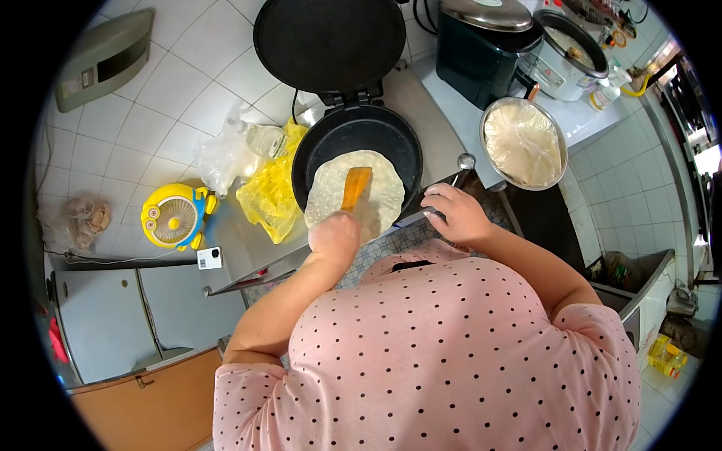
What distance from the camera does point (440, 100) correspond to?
566 mm

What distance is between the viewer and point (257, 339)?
0.900 ft

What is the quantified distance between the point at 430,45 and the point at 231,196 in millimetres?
835

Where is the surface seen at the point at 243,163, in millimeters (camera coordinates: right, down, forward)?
(-356, -164, 530)

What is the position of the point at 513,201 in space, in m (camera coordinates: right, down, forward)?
(0.748, -0.135, 1.113)

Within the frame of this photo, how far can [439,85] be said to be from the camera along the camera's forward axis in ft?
1.888

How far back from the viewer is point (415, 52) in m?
0.567

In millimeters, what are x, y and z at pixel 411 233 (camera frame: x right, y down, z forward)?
(198, 48, 1341)

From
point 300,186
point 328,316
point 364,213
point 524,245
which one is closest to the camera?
point 328,316

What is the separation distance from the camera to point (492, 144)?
0.483 meters

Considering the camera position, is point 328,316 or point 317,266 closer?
point 328,316

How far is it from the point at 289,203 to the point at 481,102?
579 mm

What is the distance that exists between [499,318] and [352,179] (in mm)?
391

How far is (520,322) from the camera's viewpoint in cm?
17.4

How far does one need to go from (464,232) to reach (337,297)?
217 millimetres

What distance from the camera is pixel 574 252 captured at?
99.9 centimetres

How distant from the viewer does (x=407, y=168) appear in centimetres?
49.7

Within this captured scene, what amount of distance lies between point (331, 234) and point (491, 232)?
0.250 metres

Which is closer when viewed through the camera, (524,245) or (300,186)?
(524,245)

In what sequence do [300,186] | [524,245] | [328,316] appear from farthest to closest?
[300,186] → [524,245] → [328,316]

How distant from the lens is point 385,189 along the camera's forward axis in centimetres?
49.9

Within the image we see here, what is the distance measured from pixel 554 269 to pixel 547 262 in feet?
0.057

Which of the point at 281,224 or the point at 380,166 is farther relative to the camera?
the point at 281,224
